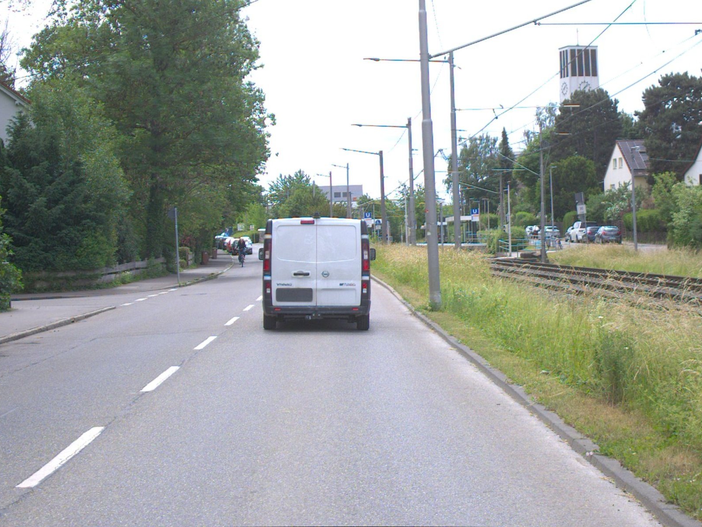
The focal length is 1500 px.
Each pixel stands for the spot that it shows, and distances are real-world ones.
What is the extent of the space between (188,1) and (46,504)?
2451 inches

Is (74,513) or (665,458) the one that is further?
(665,458)

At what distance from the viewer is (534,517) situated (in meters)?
8.55

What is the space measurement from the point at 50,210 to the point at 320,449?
4341 cm

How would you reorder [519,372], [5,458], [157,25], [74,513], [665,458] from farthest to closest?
[157,25], [519,372], [5,458], [665,458], [74,513]

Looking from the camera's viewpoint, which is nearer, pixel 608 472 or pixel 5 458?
pixel 608 472

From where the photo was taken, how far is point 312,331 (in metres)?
25.6

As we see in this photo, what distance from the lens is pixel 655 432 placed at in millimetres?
10953

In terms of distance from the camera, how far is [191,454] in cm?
1088

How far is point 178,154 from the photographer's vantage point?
230 ft

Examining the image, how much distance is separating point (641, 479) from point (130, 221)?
56.5m

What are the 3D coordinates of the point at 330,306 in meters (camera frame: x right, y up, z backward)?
(-0.33, -0.69, -24.68)

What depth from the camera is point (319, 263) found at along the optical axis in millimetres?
24679

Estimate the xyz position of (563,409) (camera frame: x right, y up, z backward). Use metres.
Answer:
(1.85, -1.26, -13.05)

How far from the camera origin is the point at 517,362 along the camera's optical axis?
57.8 feet

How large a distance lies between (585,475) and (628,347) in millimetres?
3273

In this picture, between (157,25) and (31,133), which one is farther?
(157,25)

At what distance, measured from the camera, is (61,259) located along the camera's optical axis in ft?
176

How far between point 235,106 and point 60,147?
14633mm

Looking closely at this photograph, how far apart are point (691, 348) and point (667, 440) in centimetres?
104

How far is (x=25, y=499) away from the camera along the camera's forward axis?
8.97 metres

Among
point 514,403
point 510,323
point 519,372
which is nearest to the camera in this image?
point 514,403

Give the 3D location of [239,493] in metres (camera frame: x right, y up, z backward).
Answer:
(-0.68, -1.39, -9.16)
